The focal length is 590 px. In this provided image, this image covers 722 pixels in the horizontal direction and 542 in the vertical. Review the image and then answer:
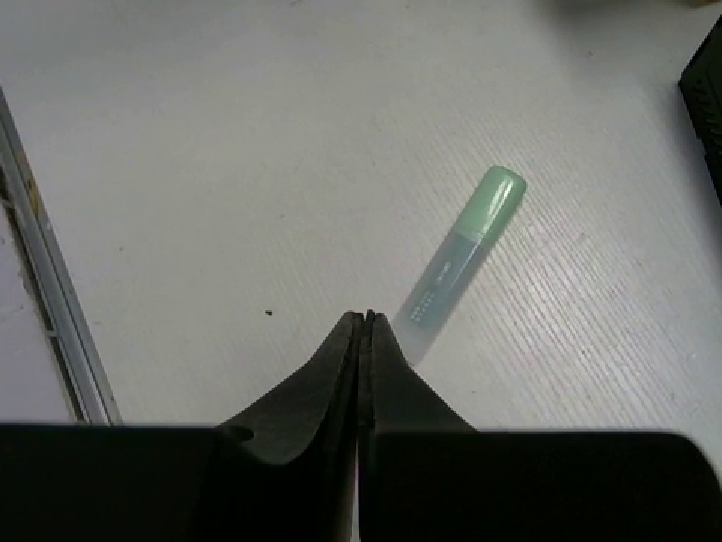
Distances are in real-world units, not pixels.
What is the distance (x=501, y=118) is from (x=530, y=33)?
5.8 cm

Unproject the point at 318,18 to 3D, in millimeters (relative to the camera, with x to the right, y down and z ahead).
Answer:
(-27, -162, 377)

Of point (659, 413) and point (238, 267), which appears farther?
point (238, 267)

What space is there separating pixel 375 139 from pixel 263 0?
12.7cm

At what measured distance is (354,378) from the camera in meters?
0.102

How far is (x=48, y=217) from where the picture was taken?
1.250ft

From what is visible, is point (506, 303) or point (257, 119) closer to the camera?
point (506, 303)

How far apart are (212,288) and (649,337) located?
246mm

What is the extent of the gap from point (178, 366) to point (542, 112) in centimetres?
25.9

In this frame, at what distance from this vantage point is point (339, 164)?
35.4 cm

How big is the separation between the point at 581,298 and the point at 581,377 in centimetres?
4.2

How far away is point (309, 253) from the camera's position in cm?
34.6

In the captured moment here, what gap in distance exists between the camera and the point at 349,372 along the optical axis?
0.104 metres

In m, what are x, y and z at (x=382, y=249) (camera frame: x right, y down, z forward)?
(0.013, -0.013, 0.339)

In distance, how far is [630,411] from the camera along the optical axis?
29.9 centimetres

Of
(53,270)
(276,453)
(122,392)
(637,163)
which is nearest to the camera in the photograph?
(276,453)

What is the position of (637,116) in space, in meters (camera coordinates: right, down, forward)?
(0.159, -0.089, 0.329)

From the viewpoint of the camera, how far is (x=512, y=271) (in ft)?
1.062

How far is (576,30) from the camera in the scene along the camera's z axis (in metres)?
0.346

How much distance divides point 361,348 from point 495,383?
213 mm

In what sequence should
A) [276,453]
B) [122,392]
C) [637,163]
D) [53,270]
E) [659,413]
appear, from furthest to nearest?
[53,270] → [122,392] → [637,163] → [659,413] → [276,453]

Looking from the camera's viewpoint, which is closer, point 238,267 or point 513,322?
point 513,322

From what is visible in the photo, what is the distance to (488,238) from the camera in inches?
12.48
